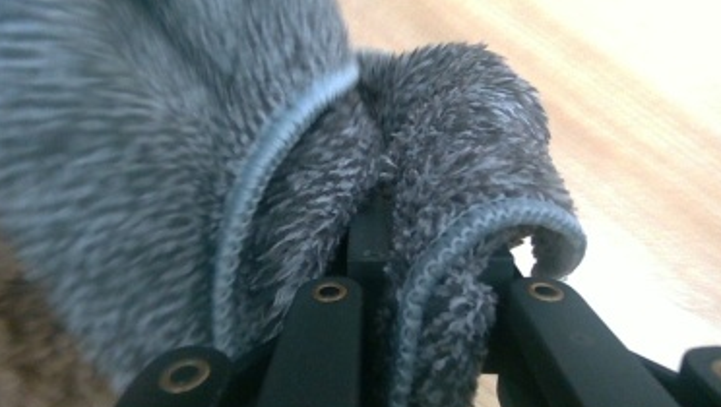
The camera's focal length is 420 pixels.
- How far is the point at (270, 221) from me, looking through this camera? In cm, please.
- 9.2 cm.
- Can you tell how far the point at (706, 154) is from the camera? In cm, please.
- 16.5 cm.
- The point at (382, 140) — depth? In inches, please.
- 4.0 in.
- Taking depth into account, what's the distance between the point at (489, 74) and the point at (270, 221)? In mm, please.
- 59 mm.
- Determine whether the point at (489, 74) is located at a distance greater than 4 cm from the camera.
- Yep.
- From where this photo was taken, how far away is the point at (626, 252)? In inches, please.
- 6.3 in.
